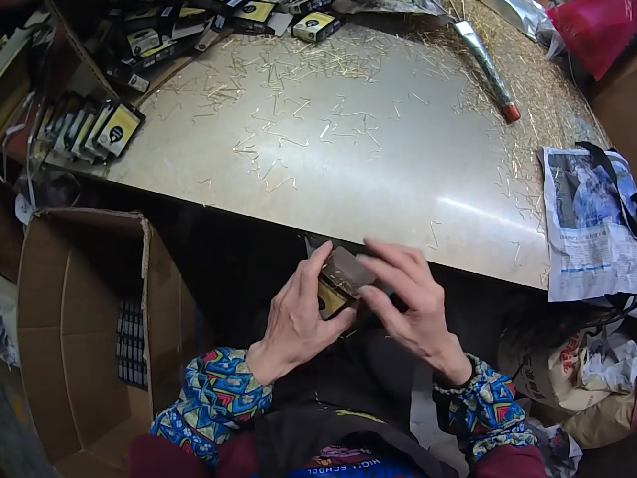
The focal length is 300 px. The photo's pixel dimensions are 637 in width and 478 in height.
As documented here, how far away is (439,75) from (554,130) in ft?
0.900

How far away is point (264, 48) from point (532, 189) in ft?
1.659

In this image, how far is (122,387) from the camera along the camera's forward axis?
69.3 centimetres

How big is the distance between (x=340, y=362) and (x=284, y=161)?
1.212 feet

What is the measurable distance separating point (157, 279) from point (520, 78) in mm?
785

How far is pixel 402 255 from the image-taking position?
11.51 inches

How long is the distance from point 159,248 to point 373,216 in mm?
338

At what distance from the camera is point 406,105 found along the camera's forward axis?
0.400 m

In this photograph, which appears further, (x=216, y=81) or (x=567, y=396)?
(x=567, y=396)

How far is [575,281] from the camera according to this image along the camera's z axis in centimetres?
34.0

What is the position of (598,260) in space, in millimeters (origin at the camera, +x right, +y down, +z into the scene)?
(456, 36, 318)

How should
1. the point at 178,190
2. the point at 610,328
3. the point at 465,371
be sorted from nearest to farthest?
the point at 465,371, the point at 178,190, the point at 610,328

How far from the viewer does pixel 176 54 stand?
36.7 cm

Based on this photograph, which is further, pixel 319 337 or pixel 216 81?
pixel 216 81

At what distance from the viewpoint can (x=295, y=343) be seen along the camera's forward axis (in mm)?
309

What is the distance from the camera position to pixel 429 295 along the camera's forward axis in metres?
0.264

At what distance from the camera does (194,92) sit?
1.250ft

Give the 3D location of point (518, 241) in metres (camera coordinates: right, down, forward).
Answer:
(0.303, 0.004, 0.375)

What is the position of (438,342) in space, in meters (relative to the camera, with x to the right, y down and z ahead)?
(0.123, 0.109, 0.277)

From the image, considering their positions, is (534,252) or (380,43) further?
(380,43)

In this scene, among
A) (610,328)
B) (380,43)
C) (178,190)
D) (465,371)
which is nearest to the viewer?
(465,371)

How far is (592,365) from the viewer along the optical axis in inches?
22.09

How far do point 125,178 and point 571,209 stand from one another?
72.2cm
